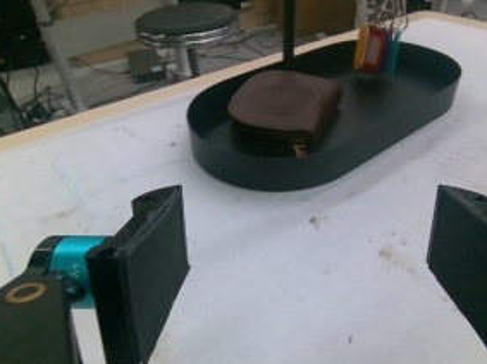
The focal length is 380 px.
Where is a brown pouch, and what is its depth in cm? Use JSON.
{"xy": [284, 103], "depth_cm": 32.2}
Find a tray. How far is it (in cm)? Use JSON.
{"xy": [389, 105], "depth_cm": 37.6}
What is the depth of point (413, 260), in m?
0.224
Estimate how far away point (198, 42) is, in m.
1.047
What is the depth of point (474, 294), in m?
0.089
